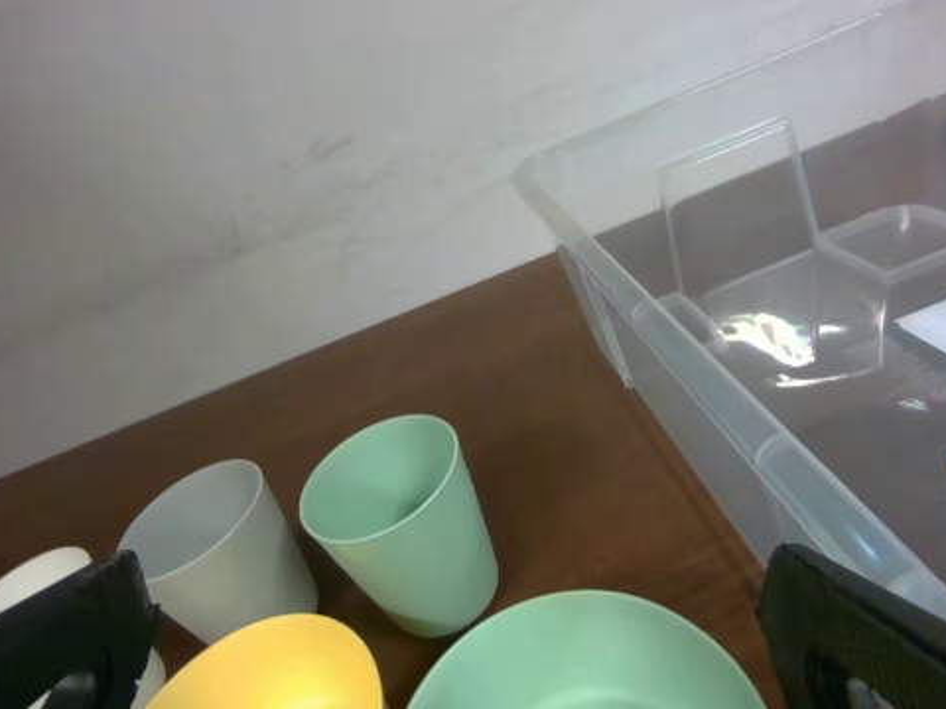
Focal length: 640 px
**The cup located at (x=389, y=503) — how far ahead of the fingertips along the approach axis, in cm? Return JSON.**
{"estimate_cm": 19.1}

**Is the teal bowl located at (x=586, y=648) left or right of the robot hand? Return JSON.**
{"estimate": "right"}

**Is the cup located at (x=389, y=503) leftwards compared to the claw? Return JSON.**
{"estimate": true}

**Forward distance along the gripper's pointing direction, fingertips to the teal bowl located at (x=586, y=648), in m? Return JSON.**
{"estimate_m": 0.098}

